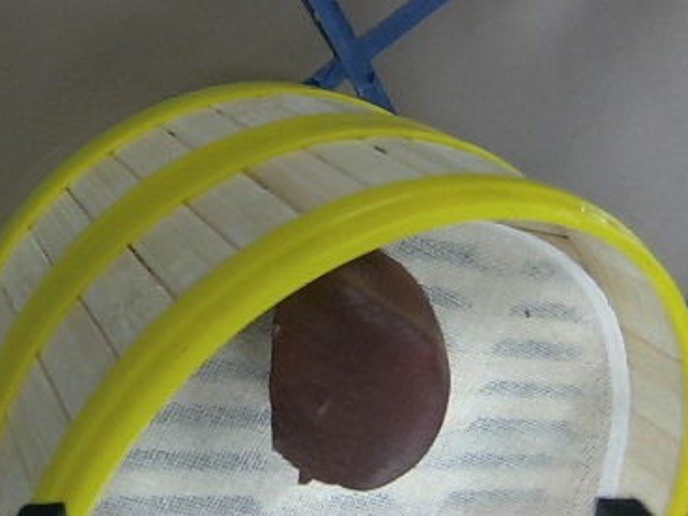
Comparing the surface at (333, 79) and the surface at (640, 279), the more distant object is the surface at (333, 79).
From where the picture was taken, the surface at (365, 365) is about 22.5 centimetres away.
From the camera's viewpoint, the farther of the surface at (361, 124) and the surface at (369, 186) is the surface at (361, 124).
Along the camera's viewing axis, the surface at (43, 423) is 19.8 centimetres out.
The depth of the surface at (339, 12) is 31.0 centimetres.
